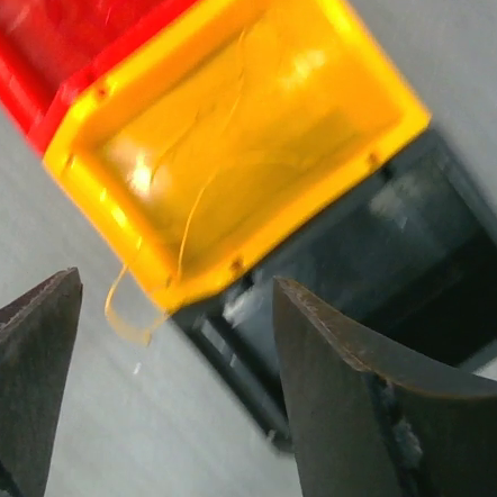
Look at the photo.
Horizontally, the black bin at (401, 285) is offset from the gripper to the right.
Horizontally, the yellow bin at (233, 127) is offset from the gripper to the right.
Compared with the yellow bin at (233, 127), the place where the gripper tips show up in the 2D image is lower.
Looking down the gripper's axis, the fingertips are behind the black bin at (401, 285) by 9.9 cm.
